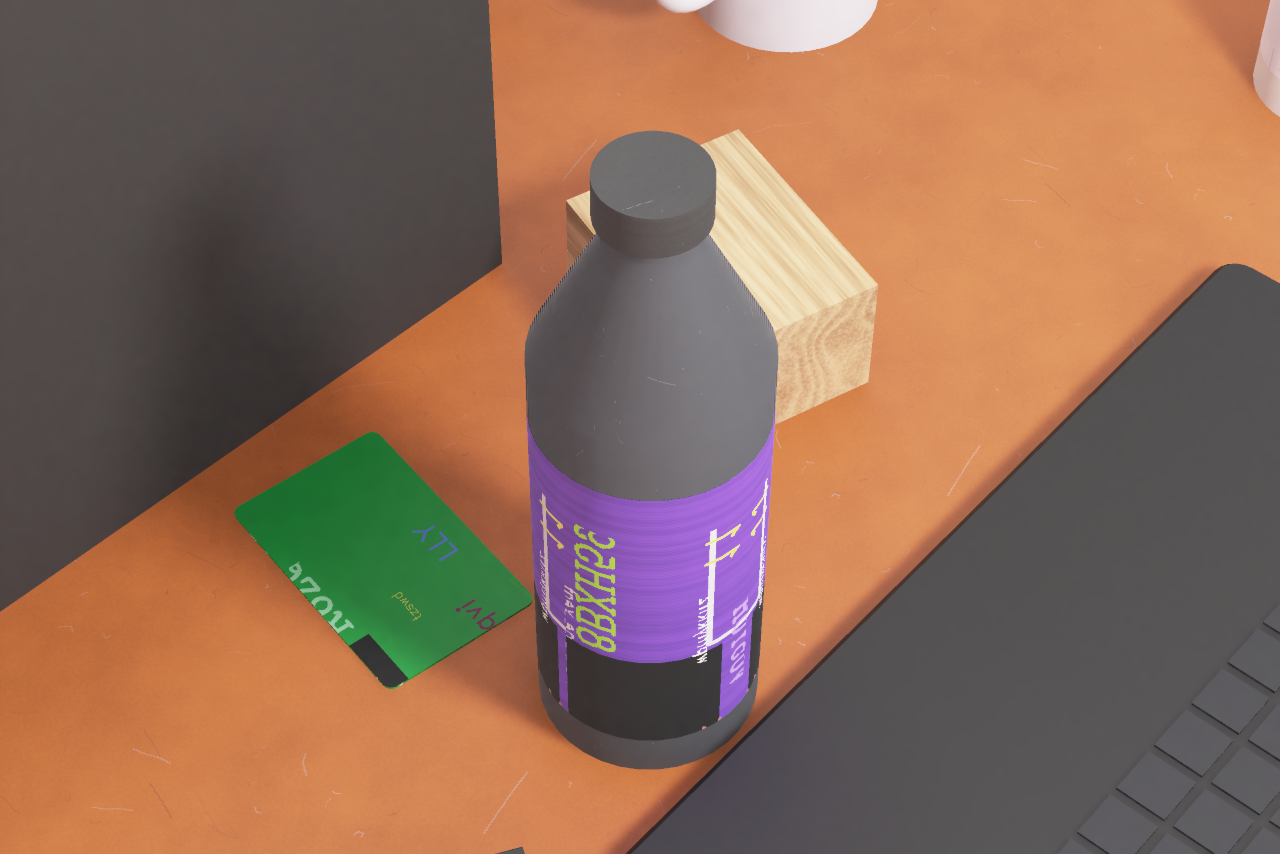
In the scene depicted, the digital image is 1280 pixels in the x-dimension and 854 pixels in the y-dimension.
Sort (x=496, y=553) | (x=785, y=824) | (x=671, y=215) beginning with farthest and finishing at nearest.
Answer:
(x=496, y=553) → (x=785, y=824) → (x=671, y=215)

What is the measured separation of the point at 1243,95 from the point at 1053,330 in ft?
0.46

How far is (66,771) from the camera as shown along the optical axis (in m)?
0.76

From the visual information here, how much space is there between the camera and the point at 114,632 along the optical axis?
0.79m

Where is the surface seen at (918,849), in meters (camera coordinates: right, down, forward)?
(0.077, 0.116, 0.730)

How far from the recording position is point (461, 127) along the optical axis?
831 mm

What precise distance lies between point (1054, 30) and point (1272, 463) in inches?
8.67

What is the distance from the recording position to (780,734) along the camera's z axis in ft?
2.47

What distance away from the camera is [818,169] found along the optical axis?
92.1cm

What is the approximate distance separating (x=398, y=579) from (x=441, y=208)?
124mm

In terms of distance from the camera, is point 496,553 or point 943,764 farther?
point 496,553

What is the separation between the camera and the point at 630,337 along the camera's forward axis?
640mm

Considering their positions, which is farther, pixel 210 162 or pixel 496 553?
pixel 496 553

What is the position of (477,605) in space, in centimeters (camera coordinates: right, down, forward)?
(-4.9, 5.4, 79.7)

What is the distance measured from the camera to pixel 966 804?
739 mm

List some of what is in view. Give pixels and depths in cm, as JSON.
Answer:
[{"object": "card", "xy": [383, 559], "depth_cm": 80.8}]

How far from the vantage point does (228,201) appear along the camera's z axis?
76.7 centimetres

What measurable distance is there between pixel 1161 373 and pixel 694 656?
210 mm
